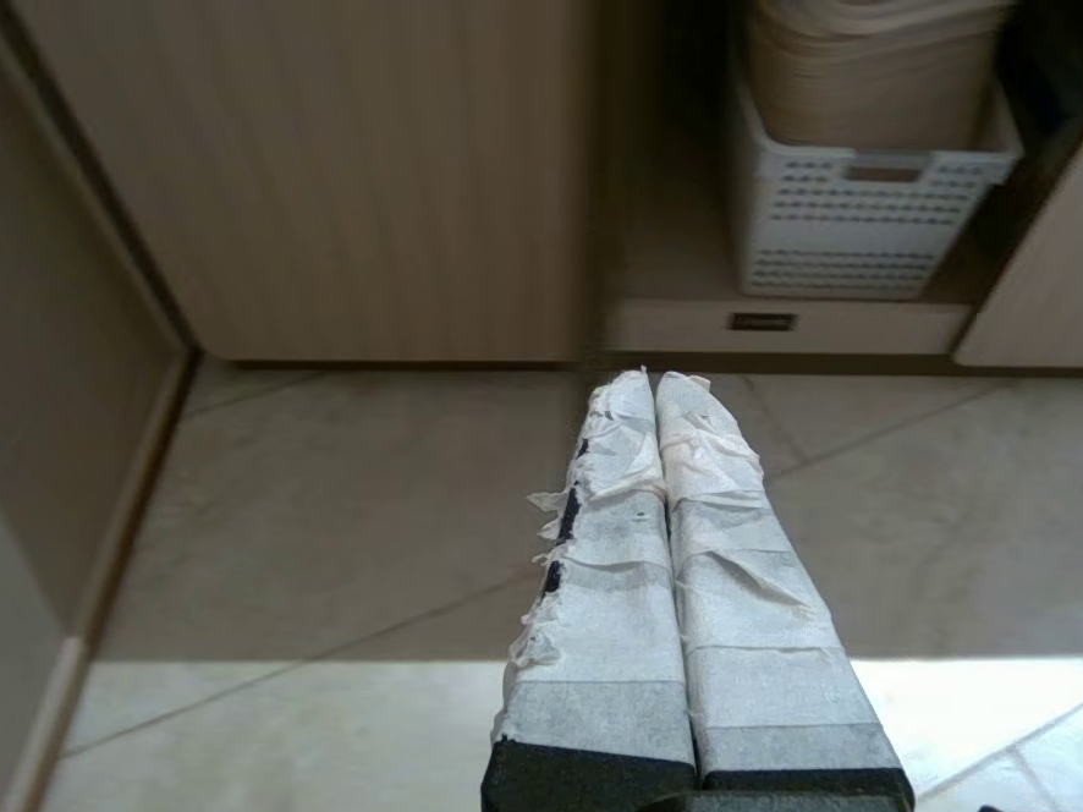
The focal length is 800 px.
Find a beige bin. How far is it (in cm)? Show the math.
Location: (870, 69)
Endpoints: (749, 74), (989, 74)
Size in pixels = 989 - 749 = 240 px
Actual size ≈ 22.5 cm
Distance from the camera = focal length · actual size / size in pixels = 800 · 22.5 / 240 = 75.0 cm
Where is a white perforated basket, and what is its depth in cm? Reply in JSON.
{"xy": [848, 215], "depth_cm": 82.4}
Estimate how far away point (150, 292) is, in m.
0.839
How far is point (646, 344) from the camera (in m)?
0.903
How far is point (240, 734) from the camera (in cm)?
70.5
